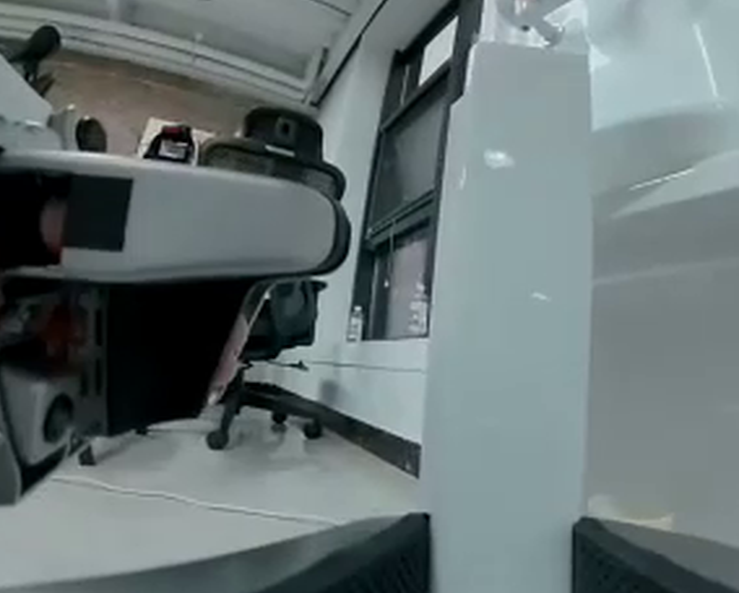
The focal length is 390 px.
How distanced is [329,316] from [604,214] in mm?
2243

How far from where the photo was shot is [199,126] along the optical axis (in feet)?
10.818

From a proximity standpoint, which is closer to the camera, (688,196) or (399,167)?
(688,196)

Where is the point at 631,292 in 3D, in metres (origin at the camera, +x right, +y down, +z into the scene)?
(0.177, -0.006, 0.229)

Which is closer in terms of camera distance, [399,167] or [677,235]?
[677,235]

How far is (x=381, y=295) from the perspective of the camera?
2451mm

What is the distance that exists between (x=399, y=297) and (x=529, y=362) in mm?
2165

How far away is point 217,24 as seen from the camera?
3076mm

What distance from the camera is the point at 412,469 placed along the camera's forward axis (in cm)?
101.6

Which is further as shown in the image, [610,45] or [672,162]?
[610,45]

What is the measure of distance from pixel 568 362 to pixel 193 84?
13.230 feet

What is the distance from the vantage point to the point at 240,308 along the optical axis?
0.471 ft

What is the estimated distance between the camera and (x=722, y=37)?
16.0 centimetres

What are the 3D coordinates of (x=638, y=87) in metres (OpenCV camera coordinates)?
(0.196, -0.173, 0.240)

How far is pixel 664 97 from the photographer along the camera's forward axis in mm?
215

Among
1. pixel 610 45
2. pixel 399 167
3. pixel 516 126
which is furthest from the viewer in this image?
pixel 399 167

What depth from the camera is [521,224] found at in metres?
0.113

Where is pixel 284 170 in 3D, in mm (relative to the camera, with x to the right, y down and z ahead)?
(-301, -430, 1394)

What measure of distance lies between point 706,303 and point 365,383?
1.290 metres

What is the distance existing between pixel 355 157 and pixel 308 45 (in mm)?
1461

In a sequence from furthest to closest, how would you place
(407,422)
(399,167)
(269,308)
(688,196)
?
(399,167) → (269,308) → (407,422) → (688,196)

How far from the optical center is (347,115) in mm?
2602

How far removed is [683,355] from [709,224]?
3.45 inches
